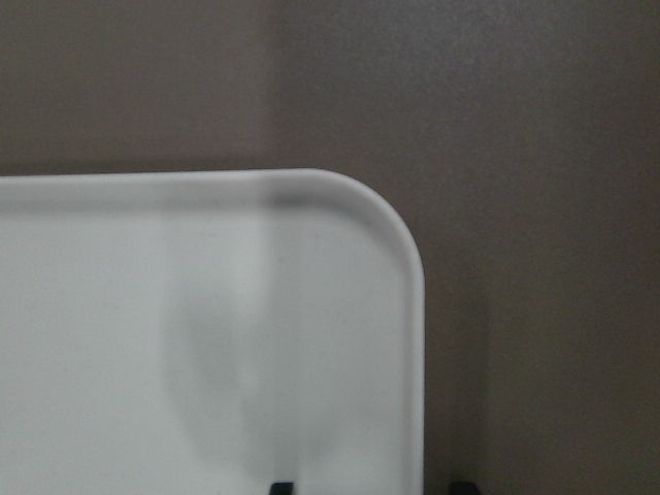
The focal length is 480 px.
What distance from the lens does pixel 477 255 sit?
14.2cm

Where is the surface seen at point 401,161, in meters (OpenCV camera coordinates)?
(0.021, -0.026, 0.145)

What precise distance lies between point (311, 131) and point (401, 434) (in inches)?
3.82

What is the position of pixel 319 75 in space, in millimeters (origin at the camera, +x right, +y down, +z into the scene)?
(-4, -53, 149)

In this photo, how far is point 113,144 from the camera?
6.33 inches

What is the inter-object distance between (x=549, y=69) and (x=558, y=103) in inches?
0.41

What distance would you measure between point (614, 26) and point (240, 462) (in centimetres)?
17.2

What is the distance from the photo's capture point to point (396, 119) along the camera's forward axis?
14.6cm

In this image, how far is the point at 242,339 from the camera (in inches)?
5.93

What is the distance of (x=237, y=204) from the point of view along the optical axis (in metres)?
0.150

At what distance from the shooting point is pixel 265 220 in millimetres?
149

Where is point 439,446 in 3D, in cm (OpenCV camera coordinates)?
(3.3, 6.1, 14.5)

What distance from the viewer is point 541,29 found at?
0.139 m

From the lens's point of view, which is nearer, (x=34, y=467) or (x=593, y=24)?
(x=593, y=24)

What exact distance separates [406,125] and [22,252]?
13.4cm

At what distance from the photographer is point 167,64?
0.516 feet

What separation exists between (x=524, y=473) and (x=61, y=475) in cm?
14.9

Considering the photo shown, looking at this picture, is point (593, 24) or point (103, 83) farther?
point (103, 83)

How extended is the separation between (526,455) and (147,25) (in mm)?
181

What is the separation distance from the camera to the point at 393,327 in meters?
0.144
